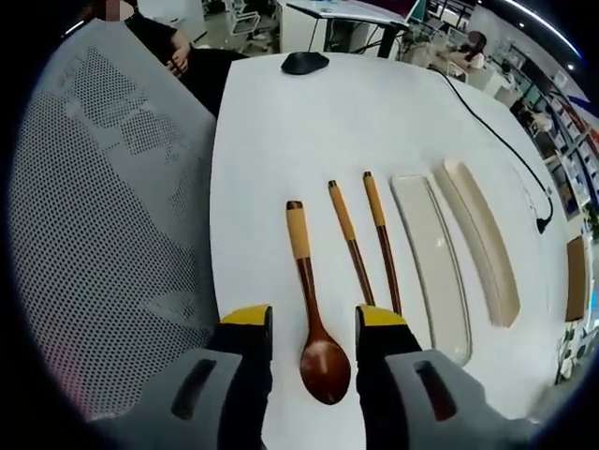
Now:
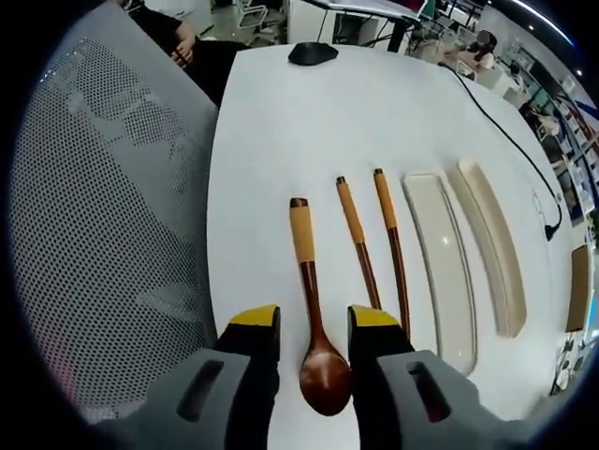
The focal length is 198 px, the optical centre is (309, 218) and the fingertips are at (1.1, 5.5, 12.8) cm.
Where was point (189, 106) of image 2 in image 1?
[185, 115]
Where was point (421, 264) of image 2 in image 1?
[410, 258]
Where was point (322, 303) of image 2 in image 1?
[318, 297]
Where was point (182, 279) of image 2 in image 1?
[183, 285]
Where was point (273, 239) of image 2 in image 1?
[271, 239]
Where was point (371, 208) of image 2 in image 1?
[361, 208]
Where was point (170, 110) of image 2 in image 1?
[167, 119]
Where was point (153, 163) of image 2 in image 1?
[150, 170]
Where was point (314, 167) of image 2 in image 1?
[307, 172]
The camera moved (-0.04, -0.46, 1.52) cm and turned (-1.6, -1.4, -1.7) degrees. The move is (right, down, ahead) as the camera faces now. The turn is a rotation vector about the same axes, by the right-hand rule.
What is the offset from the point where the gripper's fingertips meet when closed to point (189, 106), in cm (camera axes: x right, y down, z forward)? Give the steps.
Same point in image 1: (185, 115)
Lens distortion: too large to triangulate
Depth ≈ 17.9 cm
Right of the camera ≈ -14.5 cm
Down from the camera ≈ -13.6 cm
From the fingertips = (right, down, depth) - fingertips = (-14.5, -13.6, 17.9) - (1.1, 5.5, 12.8) = (-15.6, -19.1, 5.1) cm
Between the fingers? no
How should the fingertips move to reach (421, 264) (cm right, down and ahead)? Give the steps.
Same point in image 1: (410, 258)
Lens distortion: too large to triangulate
Depth ≈ 15.5 cm
Right of the camera ≈ 10.1 cm
Down from the camera ≈ 4.1 cm
From the fingertips = (right, down, depth) - fingertips = (10.1, 4.1, 15.5) - (1.1, 5.5, 12.8) = (9.0, -1.4, 2.7) cm
Between the fingers? no
